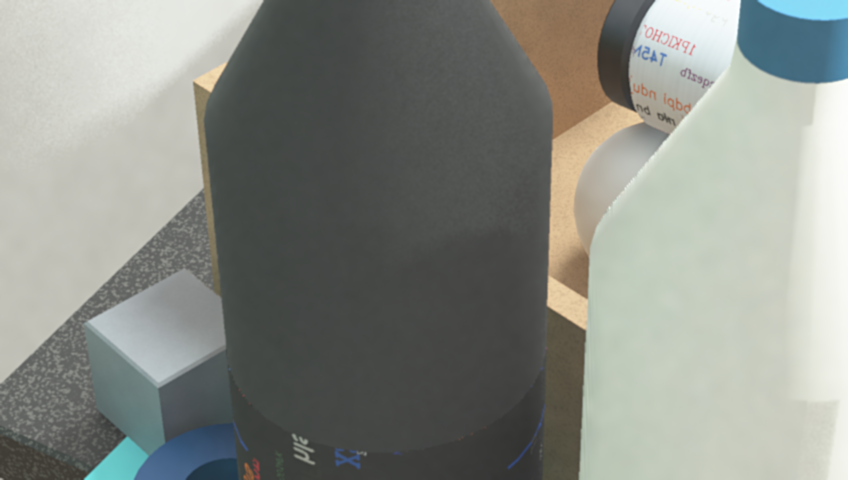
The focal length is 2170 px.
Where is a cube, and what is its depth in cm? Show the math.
Pixel: (161, 361)
Edges: (136, 295), (189, 430)
Size in the image = sqrt((189 - 136)**2 + (430 - 295)**2) = 145 px
Physical size ~ 5.3 cm
Depth = focal length * physical size / size in the image = 2170 * 5.3 / 145 = 79.3 cm
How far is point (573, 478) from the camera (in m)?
0.69
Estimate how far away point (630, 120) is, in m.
0.92
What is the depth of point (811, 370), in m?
0.47
